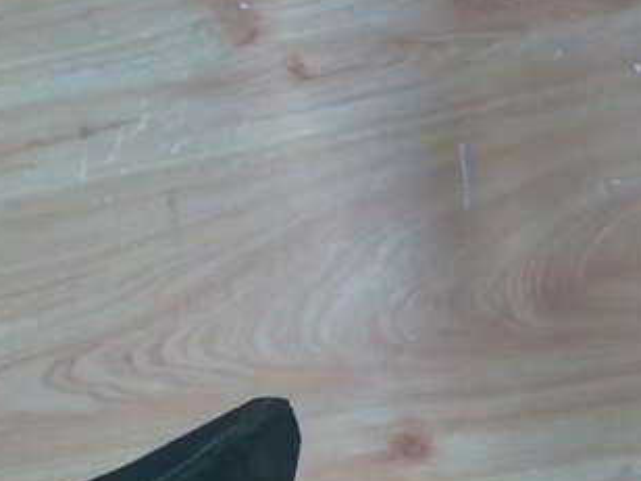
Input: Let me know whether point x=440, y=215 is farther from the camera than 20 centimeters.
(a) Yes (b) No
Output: (a) Yes
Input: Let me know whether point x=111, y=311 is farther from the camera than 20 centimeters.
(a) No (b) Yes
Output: (b) Yes
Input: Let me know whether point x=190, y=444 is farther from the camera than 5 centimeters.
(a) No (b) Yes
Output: (b) Yes
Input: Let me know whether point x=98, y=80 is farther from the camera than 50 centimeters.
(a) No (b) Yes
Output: (a) No
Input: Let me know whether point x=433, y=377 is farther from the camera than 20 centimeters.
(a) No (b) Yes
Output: (b) Yes
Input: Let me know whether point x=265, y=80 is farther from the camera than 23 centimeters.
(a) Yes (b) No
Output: (a) Yes
